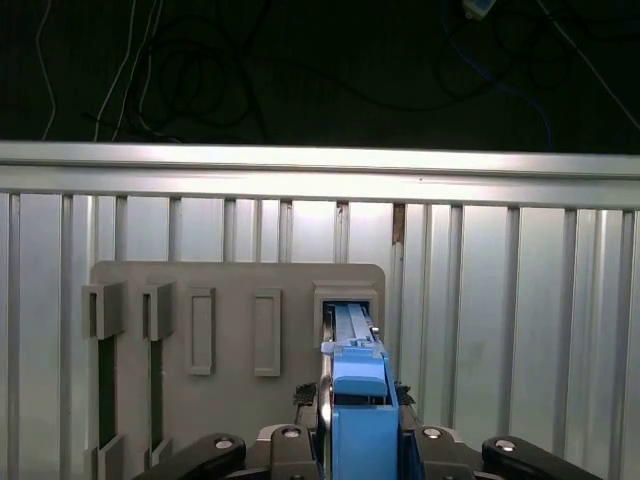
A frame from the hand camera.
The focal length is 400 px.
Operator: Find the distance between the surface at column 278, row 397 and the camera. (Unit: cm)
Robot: About 27.3 cm
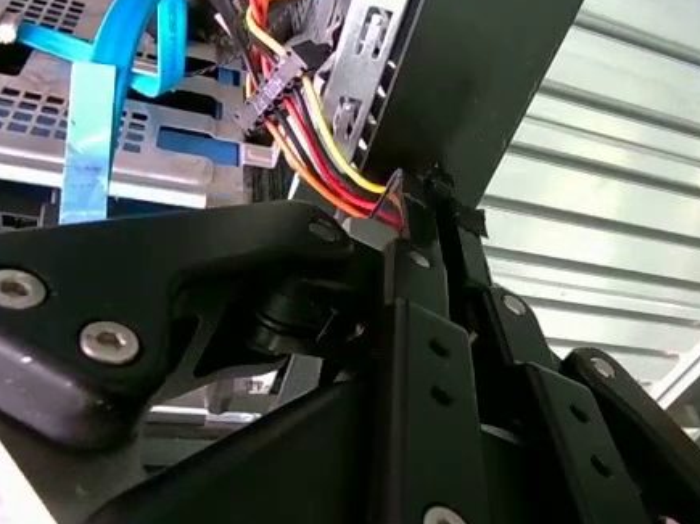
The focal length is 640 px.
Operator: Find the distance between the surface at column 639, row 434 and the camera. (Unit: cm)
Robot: About 10.3 cm
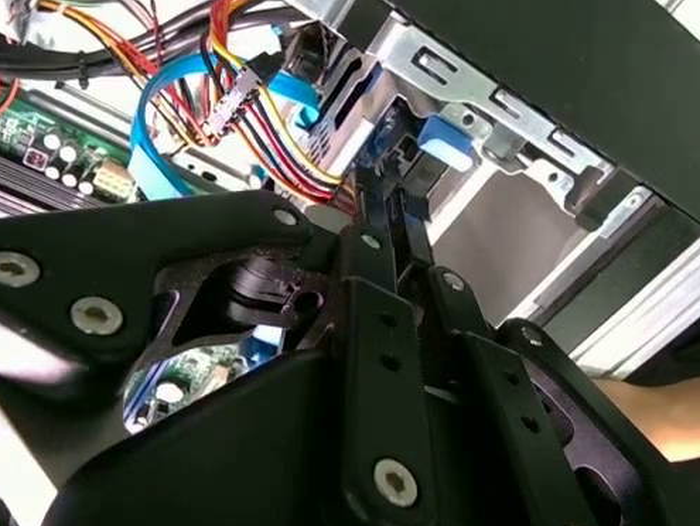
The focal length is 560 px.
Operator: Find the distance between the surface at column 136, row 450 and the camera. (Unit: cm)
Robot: About 6.2 cm
